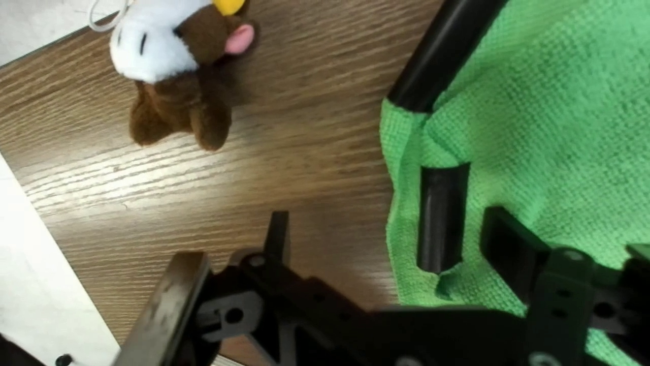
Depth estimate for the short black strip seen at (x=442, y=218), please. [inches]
Roughly 6 inches.
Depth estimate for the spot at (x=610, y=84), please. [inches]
Roughly 5 inches.
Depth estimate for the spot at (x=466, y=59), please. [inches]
Roughly 5 inches.
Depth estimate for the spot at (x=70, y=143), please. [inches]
Roughly 9 inches.
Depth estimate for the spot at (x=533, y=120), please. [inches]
Roughly 5 inches.
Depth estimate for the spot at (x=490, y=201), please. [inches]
Roughly 6 inches.
